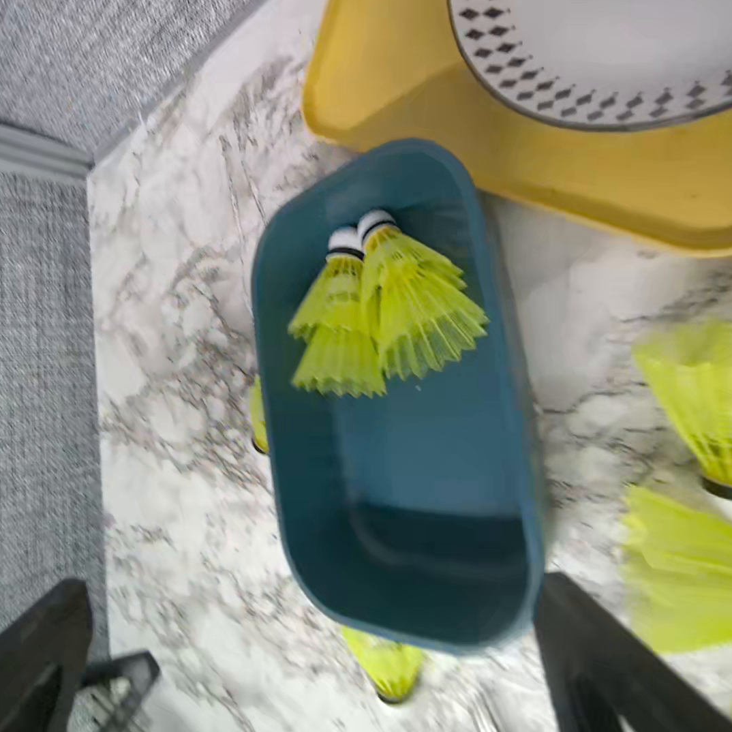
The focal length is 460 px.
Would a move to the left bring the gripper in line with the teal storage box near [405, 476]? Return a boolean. false
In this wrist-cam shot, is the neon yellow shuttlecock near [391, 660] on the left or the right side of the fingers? right
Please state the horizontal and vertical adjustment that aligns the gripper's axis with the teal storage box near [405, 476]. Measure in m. right 0.06, down 0.12
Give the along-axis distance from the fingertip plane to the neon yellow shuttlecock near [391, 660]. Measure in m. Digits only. 0.11
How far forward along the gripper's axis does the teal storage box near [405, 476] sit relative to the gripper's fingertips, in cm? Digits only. 18
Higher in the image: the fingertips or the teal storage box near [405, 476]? the teal storage box near [405, 476]
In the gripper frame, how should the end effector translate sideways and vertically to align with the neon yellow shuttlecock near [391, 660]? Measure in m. right 0.05, down 0.20
